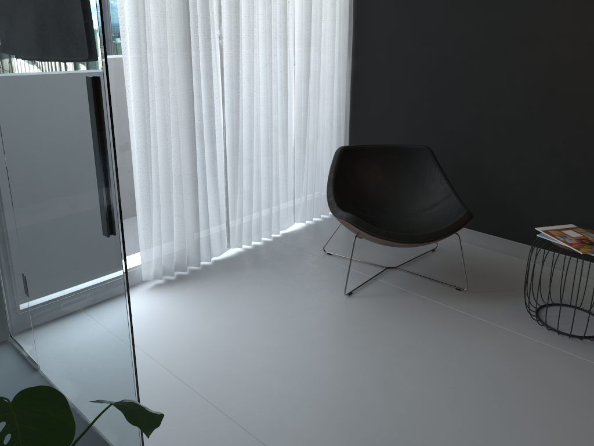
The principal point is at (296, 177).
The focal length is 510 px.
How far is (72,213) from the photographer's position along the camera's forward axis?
50.7 inches

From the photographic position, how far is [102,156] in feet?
4.32

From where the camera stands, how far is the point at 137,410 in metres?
1.04

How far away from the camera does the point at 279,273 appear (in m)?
3.03

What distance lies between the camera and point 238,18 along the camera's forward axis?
290cm

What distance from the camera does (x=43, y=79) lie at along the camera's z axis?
3.86ft

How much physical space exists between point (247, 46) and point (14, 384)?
2.25 meters

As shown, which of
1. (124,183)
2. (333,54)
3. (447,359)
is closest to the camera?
(447,359)

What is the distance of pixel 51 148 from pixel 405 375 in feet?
5.42

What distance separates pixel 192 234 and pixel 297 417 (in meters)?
1.40

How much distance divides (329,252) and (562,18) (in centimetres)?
190

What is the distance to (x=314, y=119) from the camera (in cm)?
362

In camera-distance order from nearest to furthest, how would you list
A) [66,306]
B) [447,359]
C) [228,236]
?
[66,306]
[447,359]
[228,236]

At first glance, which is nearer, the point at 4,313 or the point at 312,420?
the point at 4,313

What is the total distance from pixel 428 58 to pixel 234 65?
1316 millimetres

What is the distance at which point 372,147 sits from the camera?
325cm

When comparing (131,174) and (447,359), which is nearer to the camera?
(447,359)

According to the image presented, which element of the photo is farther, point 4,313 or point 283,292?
point 283,292

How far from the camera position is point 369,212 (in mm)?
3079

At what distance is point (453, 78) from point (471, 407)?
2.05 metres

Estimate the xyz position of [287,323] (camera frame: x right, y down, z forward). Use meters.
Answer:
(-0.05, 0.72, 2.51)

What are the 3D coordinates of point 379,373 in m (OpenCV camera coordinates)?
(0.34, 0.82, 2.15)

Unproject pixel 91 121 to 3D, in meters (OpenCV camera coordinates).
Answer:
(-0.51, -0.14, 1.28)
